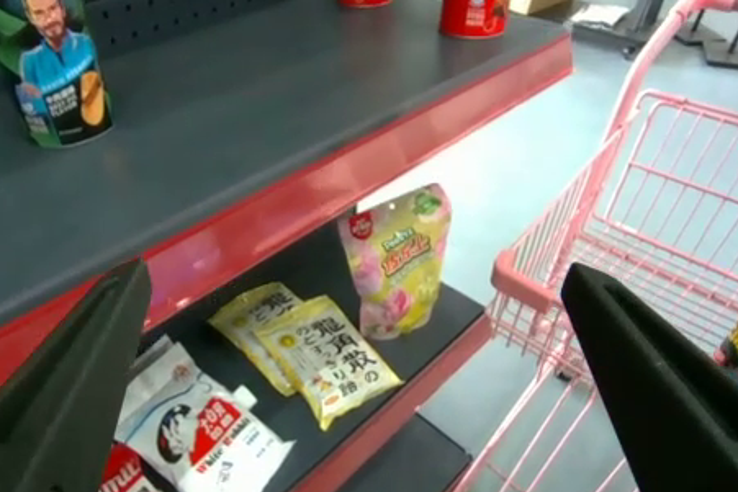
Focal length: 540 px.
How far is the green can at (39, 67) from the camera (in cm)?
36.4
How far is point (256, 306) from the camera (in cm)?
80.5
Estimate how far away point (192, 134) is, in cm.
39.4
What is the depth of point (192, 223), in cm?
31.8
